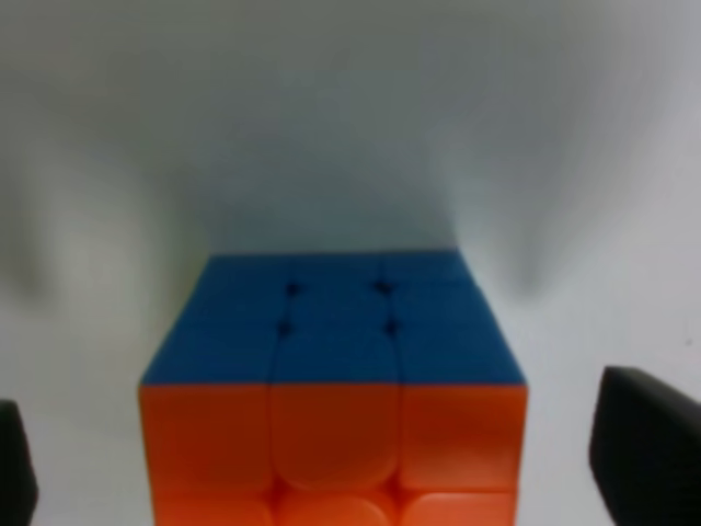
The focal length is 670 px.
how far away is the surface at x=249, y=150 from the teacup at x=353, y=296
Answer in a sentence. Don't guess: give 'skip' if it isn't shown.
skip

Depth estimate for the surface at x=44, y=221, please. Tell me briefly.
Looks like 142 millimeters.

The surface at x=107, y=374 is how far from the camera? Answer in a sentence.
It's 154 millimeters away.

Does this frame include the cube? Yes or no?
yes

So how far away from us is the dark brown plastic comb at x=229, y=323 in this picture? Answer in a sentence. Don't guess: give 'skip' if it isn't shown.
skip

